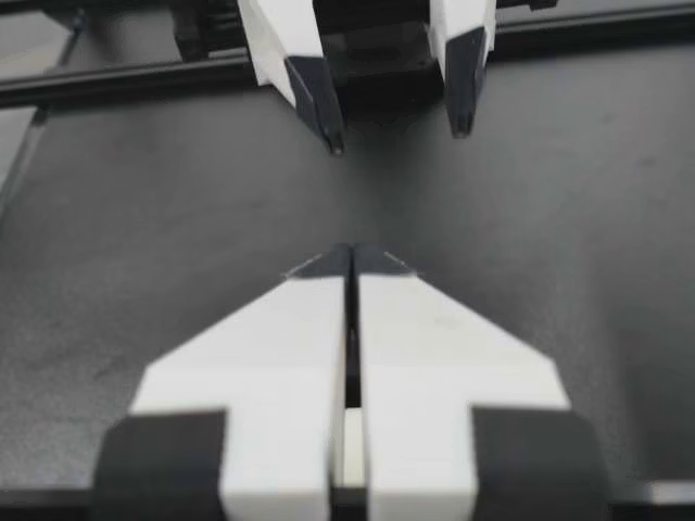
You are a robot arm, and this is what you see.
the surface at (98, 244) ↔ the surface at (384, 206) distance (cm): 21.4
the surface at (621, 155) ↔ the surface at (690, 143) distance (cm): 5.2
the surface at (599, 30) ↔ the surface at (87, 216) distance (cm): 46.0
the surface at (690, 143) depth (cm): 51.6
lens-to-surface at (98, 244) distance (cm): 51.3
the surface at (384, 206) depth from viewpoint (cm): 50.7
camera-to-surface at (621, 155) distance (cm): 51.5
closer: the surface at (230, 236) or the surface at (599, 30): surface at (230, 236)
